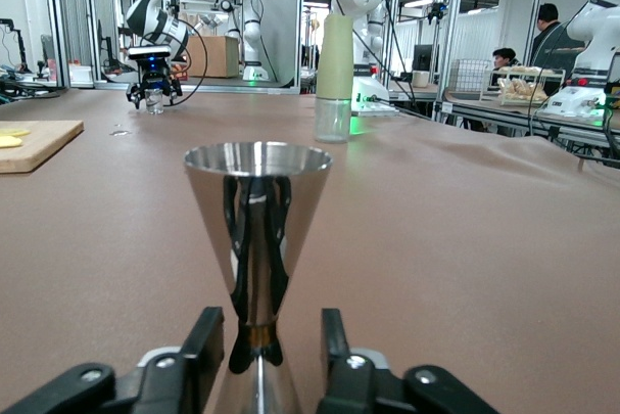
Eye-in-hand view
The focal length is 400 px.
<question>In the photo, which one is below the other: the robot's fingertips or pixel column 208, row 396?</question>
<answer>pixel column 208, row 396</answer>
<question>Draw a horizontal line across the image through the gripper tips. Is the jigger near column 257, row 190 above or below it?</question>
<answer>above</answer>
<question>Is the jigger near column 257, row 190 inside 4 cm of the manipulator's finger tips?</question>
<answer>no</answer>
